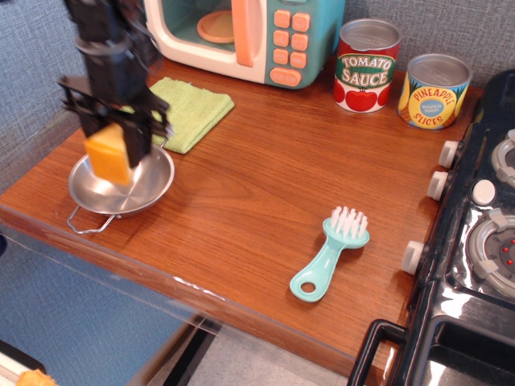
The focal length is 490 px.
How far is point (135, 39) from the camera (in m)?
0.39
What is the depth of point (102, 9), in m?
0.34
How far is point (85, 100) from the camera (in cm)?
41.2
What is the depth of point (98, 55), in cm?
36.0
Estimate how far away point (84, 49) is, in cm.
36.0
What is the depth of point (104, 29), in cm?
35.5
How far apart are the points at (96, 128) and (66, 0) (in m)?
0.11
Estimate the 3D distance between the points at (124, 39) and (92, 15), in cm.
3.2
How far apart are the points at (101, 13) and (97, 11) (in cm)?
0.3
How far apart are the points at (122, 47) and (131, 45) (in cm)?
2.1
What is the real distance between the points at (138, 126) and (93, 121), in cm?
4.7
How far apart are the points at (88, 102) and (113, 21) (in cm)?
8.6
